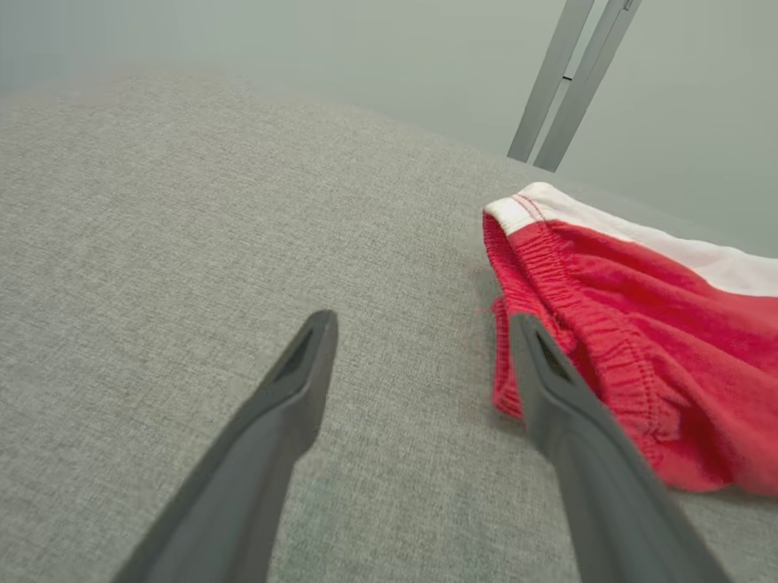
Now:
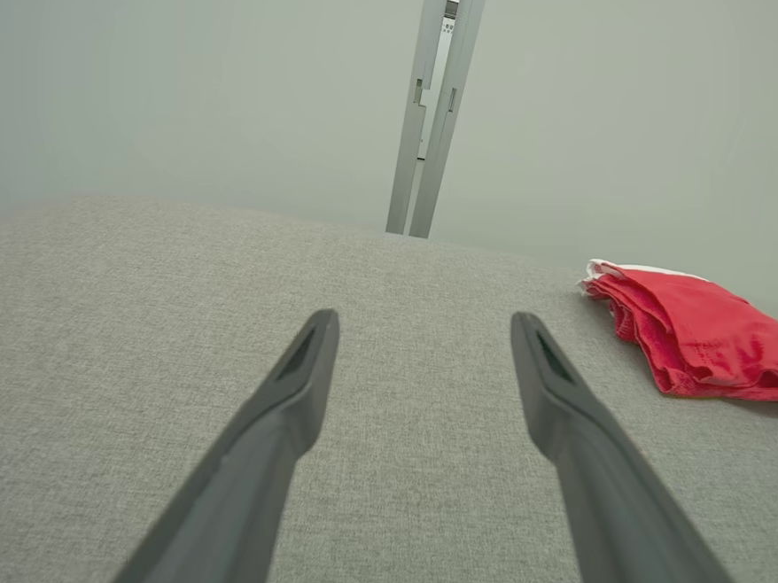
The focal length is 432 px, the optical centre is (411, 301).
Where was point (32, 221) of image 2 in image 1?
[107, 85]
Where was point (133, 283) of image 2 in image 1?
[188, 177]
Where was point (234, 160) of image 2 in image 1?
[350, 45]
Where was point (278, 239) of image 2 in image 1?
[377, 148]
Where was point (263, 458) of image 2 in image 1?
on the gripper
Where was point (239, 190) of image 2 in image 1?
[351, 82]
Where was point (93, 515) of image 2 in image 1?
[43, 505]
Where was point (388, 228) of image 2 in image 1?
[512, 153]
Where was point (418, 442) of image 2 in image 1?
[508, 499]
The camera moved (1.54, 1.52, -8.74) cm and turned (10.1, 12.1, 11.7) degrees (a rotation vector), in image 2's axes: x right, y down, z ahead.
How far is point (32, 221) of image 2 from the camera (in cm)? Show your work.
Match in image 1: (107, 85)
Lens distortion: too large to triangulate
Estimated depth ≈ 36.8 cm
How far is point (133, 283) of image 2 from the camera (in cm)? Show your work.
Match in image 1: (188, 177)
Lens distortion: small
Without the rotation = (188, 177) rotated by (-10.1, -12.1, -11.7) degrees = (49, 307)
Parallax in x = 49 − 133 = -84 px
Pixels from centre = 49 − 411 = -362 px
Depth = (focal length × move right − pixels from centre × move ahead) / parallax = (432 × 1.54 − (-362) × (-8.74)) / (-84) = (665.28 − 3163.88) / (-84) = -2498.6 / (-84) = 29.7 cm
